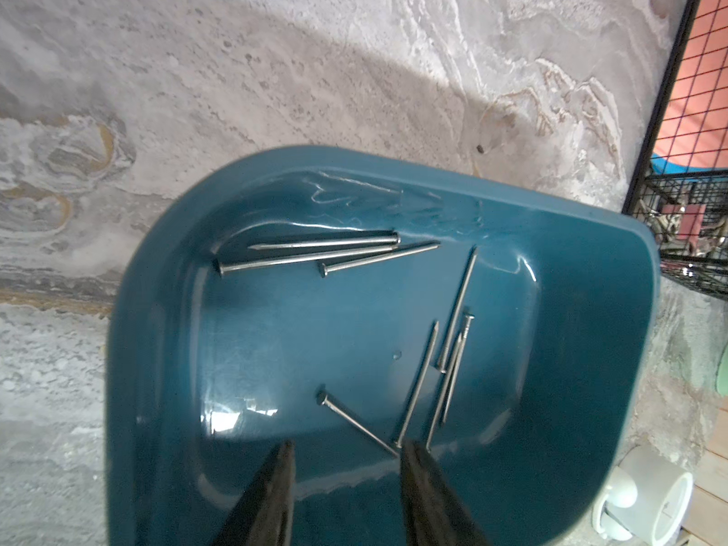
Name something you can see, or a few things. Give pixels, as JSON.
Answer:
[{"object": "teal storage box", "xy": [155, 331]}]

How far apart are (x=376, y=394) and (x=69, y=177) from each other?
0.529ft

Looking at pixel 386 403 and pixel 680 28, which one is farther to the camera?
pixel 680 28

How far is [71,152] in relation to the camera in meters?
0.10

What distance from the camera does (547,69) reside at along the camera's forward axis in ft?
0.64

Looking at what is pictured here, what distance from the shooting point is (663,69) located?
0.824 feet

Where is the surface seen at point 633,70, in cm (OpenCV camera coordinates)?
(19.6, -13.8, 23.4)

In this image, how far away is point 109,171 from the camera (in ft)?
0.34

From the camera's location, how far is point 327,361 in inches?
6.13

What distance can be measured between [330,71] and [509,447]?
0.786ft

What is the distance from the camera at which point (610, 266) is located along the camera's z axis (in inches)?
6.73

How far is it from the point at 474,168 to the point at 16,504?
251mm

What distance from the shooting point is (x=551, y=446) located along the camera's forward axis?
20.3cm

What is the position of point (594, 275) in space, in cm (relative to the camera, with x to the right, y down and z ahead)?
(13.1, 0.2, 18.2)

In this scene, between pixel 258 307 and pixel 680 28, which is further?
pixel 680 28

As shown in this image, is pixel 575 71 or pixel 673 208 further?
pixel 673 208

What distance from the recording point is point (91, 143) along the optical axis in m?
0.10
